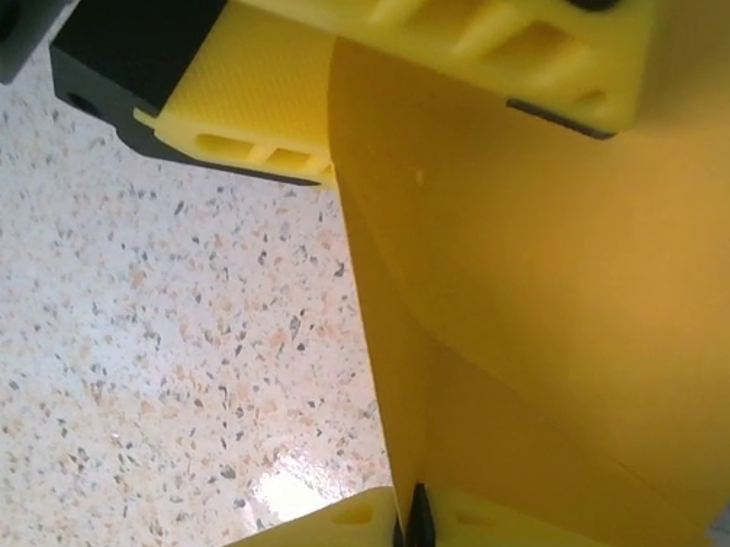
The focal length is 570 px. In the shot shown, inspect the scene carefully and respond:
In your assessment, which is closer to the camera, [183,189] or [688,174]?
[688,174]

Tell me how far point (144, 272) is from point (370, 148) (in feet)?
0.305

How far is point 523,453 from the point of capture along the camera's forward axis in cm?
10.7

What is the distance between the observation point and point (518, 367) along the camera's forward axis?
0.365 ft

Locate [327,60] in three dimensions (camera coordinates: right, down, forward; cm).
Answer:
(-0.6, -3.5, 9.7)

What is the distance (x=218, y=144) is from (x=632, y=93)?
0.066m

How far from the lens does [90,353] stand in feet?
0.577

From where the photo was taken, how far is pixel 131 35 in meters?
0.086

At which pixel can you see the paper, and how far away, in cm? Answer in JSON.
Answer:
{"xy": [562, 314], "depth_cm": 10.8}

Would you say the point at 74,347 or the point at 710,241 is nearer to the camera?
the point at 710,241

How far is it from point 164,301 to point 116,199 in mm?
41

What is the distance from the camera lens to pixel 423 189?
0.400 ft

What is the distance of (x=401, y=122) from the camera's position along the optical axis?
0.369 feet

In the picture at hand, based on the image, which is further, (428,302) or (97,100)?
(428,302)

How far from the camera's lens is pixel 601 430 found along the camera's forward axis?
0.103 metres

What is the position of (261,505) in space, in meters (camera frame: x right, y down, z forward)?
(-0.025, 0.057, 0.138)

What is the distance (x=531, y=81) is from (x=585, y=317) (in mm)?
55

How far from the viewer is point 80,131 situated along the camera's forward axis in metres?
0.200
